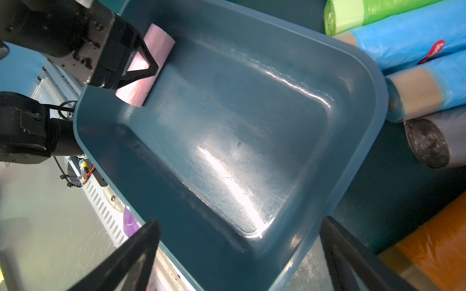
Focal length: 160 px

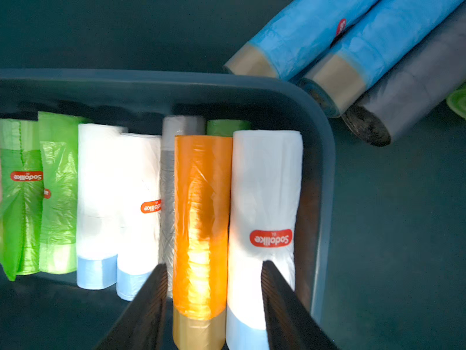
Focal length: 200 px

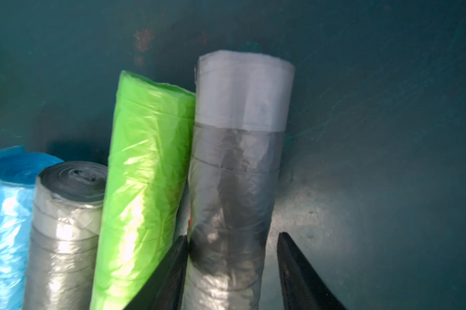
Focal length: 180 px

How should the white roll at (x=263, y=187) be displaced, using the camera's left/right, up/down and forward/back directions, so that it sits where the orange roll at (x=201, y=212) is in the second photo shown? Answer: left: 3.9cm; down: 1.7cm; forward: 1.3cm
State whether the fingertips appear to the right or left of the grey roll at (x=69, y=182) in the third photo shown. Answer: right
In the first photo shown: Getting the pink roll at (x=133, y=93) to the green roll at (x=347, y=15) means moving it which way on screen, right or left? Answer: right
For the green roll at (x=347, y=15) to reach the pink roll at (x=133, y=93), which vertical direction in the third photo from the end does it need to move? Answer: down
